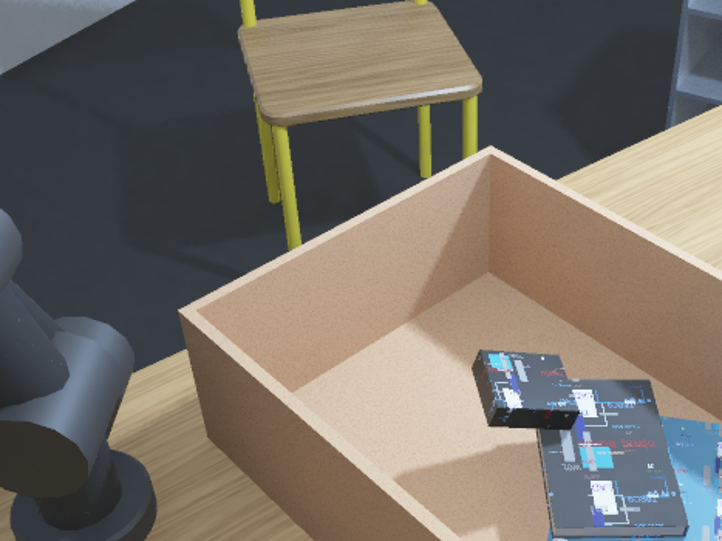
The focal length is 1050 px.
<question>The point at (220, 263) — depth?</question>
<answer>Approx. 2.396m.</answer>
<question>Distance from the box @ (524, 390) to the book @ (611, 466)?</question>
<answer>Approx. 0.103m.</answer>
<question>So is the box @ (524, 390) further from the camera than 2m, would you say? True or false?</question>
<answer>False.</answer>
